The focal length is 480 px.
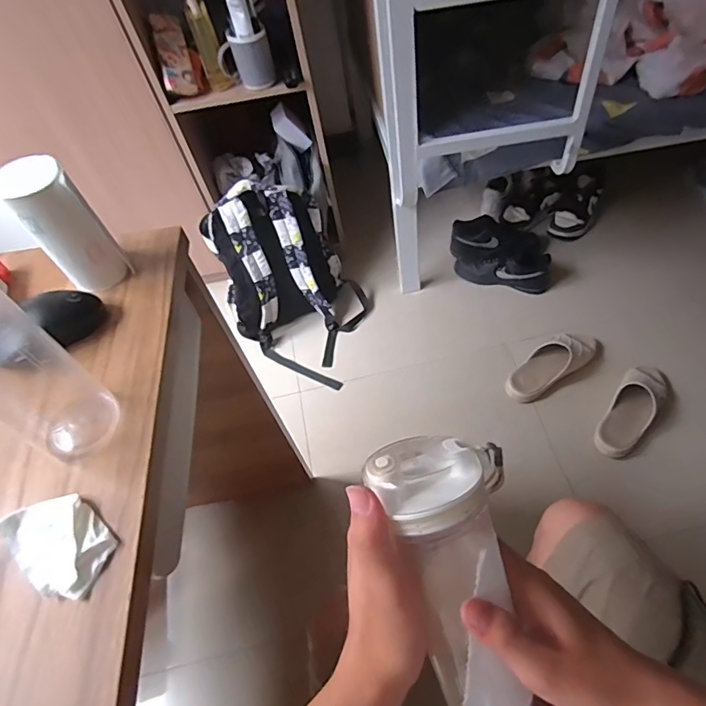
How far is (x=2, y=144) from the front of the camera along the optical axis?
1.224 metres

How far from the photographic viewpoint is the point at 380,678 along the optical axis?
0.255m

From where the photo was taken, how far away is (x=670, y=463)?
3.400 ft

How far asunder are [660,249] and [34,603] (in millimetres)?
1744

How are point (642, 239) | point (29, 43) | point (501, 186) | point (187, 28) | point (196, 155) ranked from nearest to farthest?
point (29, 43)
point (187, 28)
point (196, 155)
point (642, 239)
point (501, 186)

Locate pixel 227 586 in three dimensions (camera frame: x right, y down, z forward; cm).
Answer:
(-29.3, 55.8, 113.7)

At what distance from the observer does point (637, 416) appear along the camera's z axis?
1.097 m

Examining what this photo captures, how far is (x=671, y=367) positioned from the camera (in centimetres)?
138.3

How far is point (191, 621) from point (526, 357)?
106.6 cm

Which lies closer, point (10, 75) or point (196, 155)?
point (10, 75)

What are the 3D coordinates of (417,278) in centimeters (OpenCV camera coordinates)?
(20.5, -22.3, 147.9)

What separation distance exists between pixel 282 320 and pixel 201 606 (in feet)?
2.541

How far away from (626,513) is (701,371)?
581 millimetres

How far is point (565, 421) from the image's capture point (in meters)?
1.171

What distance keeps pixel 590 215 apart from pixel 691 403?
680mm

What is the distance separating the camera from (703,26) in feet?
3.652

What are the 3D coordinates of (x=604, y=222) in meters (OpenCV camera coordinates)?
(0.819, -0.422, 1.521)

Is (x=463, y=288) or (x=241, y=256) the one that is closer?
(x=241, y=256)

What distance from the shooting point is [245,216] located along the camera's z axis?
1.306 meters

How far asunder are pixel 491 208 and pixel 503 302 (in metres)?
0.318

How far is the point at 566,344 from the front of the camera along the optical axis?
4.016 ft

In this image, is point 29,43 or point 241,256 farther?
point 241,256

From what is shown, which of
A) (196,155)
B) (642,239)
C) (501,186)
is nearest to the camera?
(196,155)
